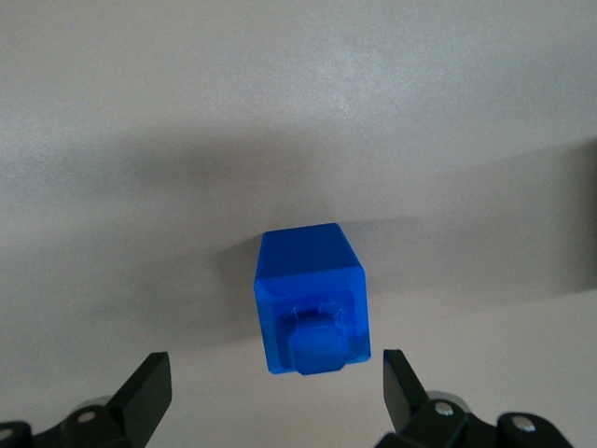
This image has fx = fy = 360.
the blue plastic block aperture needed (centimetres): 4.5
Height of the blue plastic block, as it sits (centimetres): 8.4
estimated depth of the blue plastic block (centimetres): 14.7
